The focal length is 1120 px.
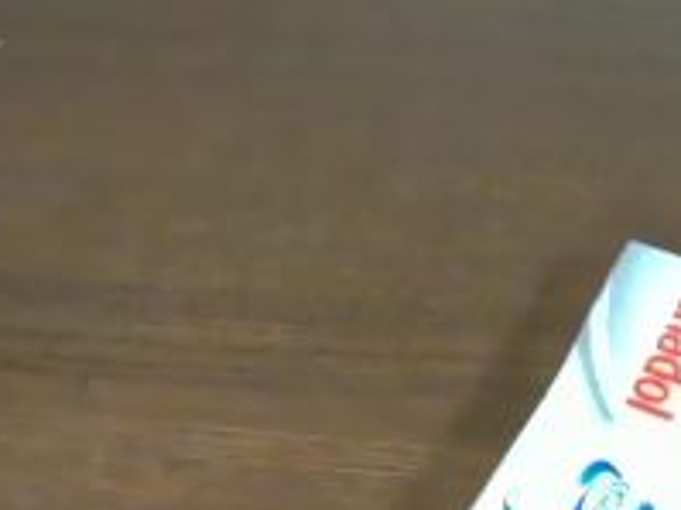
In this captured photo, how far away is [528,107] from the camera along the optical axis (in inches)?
14.50

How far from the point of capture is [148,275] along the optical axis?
330 millimetres

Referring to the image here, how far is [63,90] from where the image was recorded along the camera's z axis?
398mm

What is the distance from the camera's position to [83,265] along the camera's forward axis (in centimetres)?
33.6

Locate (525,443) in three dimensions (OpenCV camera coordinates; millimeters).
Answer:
(40, 41, 237)

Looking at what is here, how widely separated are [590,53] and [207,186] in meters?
0.14

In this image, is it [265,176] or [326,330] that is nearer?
[326,330]

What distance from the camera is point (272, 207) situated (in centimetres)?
34.5

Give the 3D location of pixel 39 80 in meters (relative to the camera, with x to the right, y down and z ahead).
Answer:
(-0.098, -0.058, 0.404)

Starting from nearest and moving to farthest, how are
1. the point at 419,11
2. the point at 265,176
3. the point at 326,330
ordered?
1. the point at 326,330
2. the point at 265,176
3. the point at 419,11

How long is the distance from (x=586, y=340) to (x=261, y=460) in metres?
0.09

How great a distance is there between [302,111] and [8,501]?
16.0 cm

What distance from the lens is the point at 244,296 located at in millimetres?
320

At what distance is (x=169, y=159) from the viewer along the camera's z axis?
0.37 m

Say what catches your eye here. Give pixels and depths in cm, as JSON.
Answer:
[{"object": "box", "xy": [607, 508], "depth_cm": 22.2}]

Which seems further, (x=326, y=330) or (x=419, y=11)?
(x=419, y=11)

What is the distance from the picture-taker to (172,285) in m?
0.33

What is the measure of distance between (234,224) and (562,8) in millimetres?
154
